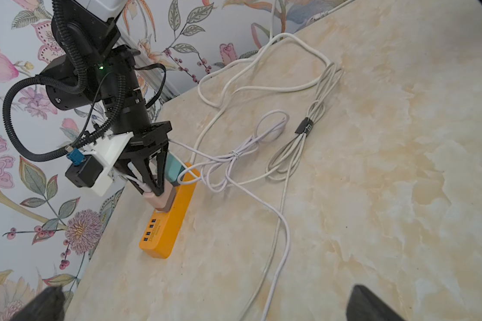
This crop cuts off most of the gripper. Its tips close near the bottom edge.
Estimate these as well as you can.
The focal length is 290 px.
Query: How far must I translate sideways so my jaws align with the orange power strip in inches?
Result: left: 2.8 inches
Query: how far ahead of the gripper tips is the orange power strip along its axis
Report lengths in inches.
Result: about 11.6 inches
